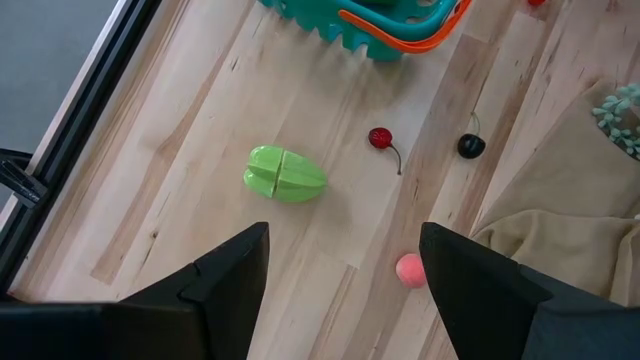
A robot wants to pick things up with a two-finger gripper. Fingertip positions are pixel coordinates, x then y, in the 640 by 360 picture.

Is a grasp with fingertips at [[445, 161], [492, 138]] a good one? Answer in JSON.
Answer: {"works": true}

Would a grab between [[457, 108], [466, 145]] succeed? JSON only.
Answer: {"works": false, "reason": "finger_hits_object"}

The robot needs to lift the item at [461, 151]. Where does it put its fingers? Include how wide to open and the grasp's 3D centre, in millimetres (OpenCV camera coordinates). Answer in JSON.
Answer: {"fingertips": [[456, 127], [477, 168]], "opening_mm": 47, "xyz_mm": [149, -36, 332]}

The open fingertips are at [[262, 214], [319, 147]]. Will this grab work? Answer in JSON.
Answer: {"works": true}

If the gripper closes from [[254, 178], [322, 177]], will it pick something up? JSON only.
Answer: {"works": false, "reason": "too_narrow"}

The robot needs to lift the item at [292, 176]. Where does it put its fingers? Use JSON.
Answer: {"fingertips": [[278, 210], [297, 145]]}

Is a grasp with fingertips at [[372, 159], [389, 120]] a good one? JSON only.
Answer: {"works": true}

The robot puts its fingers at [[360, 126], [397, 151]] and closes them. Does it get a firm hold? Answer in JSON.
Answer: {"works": true}

